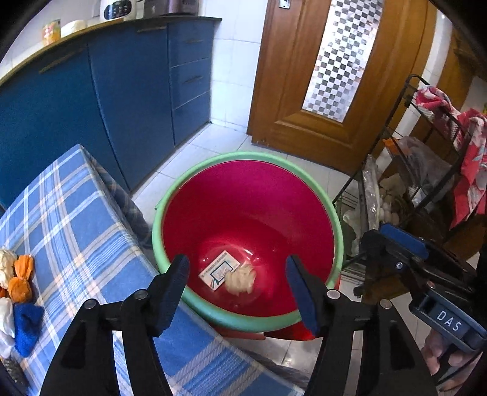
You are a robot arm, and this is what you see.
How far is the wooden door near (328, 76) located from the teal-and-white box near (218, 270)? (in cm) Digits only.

97.3

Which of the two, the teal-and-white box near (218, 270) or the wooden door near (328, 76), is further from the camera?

wooden door

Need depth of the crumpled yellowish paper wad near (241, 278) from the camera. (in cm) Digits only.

38.7

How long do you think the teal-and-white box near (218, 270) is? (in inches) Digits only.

3.5

